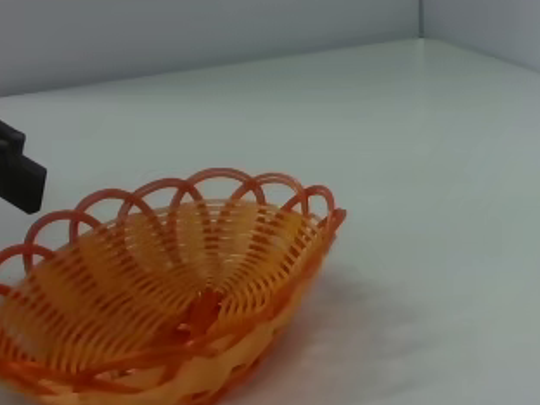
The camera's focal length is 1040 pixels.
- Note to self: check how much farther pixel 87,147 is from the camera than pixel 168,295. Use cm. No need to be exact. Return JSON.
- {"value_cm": 26}
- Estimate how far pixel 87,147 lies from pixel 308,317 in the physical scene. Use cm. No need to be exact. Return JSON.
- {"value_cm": 29}
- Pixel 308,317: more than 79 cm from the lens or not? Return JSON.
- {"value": false}
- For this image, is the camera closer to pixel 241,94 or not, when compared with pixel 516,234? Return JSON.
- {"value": false}
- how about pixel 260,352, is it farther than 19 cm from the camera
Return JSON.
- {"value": true}
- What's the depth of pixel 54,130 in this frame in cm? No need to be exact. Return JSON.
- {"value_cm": 72}
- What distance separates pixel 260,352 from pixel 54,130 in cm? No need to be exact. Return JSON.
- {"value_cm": 39}
